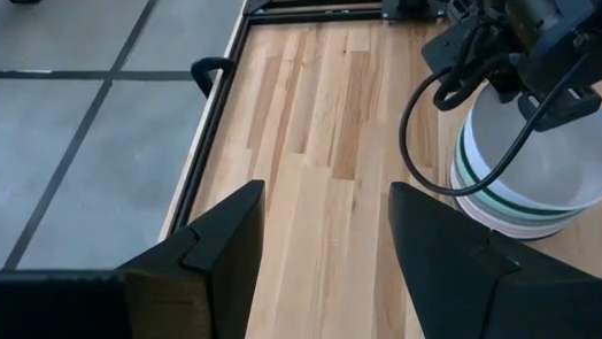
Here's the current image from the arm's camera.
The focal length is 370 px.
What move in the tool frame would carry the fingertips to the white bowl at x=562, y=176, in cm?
28.7 cm right / 13.1 cm down / 28.2 cm forward.
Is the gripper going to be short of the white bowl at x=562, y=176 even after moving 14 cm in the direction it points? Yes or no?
Yes.
